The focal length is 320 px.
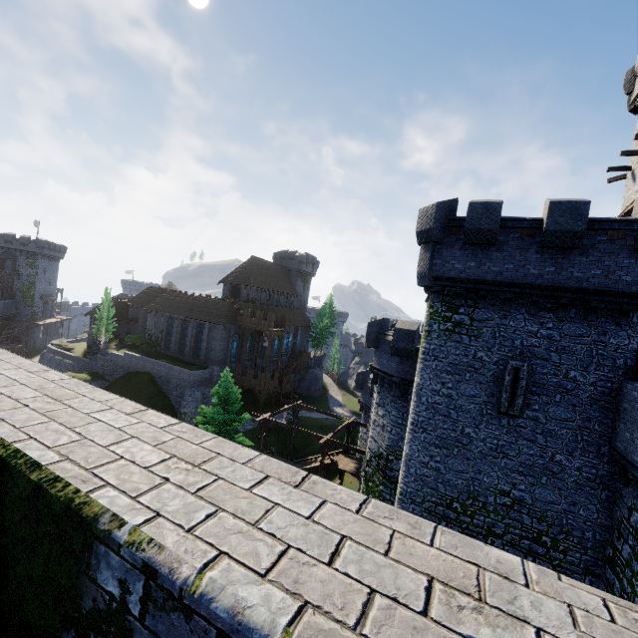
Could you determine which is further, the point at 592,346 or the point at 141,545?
the point at 592,346

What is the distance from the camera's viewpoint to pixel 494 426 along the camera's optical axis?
14414 mm

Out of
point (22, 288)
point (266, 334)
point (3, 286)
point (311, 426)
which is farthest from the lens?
point (22, 288)

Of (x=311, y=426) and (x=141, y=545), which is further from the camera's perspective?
(x=311, y=426)

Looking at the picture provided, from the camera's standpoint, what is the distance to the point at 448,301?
15.4 metres

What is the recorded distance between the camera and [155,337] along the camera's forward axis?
49031 millimetres

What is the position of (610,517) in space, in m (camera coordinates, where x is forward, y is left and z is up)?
(12.60, -11.52, -7.86)

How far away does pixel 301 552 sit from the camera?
53.2 inches

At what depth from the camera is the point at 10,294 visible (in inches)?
2506

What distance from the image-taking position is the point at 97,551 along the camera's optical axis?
1.39 metres

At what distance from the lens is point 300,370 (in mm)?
59250

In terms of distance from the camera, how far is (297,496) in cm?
174

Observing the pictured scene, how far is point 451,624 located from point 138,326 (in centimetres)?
6260

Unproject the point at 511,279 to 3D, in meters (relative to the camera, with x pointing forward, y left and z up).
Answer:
(13.89, -8.40, 1.71)

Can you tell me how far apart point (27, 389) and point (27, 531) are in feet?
4.91

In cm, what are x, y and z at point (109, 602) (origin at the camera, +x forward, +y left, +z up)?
(135, 89, -120)

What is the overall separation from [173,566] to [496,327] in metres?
15.9

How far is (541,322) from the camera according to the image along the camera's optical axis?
45.2 ft

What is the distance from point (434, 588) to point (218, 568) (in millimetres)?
849

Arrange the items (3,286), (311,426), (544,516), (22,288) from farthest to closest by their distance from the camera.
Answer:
(22,288), (3,286), (311,426), (544,516)

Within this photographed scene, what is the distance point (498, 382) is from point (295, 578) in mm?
15648

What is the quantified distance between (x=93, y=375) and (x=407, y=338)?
46353 mm

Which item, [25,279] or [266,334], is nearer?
[266,334]
